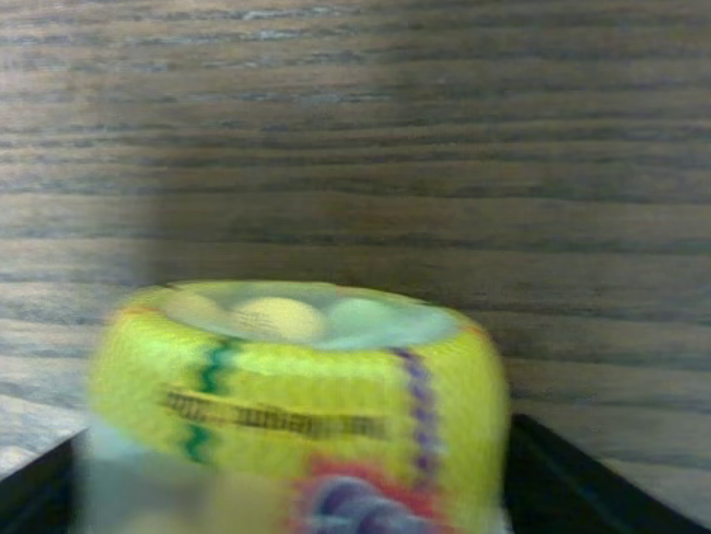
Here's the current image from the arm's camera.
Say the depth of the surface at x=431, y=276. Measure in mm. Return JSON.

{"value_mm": 99}

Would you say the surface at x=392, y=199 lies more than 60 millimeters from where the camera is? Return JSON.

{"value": true}

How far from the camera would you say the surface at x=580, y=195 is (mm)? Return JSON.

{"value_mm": 97}

